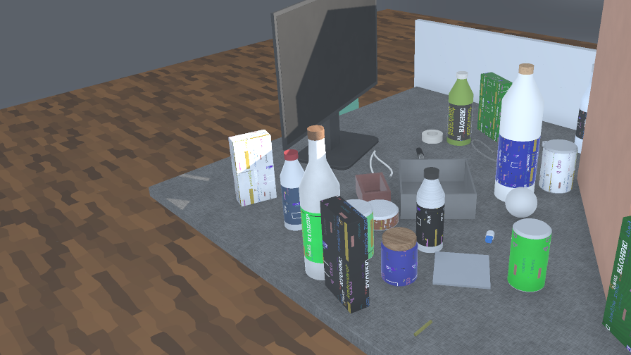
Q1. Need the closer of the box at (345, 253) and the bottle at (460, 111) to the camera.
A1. Closer: the box

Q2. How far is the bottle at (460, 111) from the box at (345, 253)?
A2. approx 0.76m

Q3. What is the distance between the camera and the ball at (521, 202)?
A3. About 1.30m from the camera.

